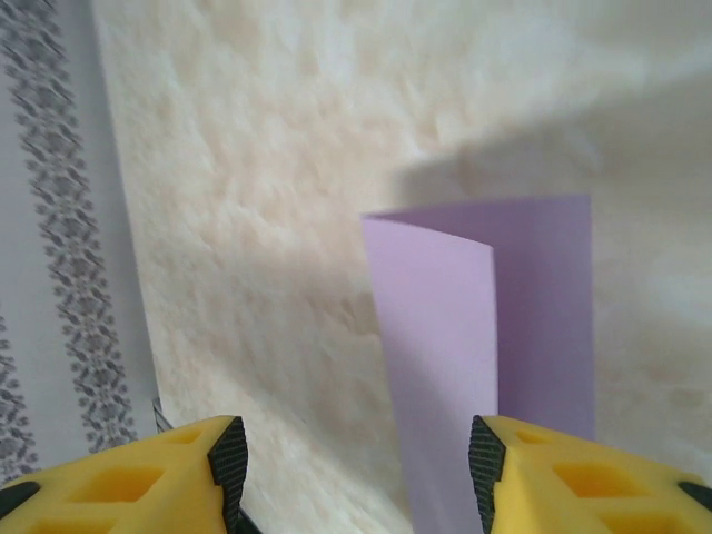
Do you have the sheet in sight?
Yep.
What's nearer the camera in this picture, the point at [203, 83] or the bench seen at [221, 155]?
I don't see the bench anywhere in the frame.
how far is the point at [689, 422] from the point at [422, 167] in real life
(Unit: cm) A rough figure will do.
14 cm.
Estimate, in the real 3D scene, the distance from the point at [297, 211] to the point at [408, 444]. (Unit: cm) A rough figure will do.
16 cm.
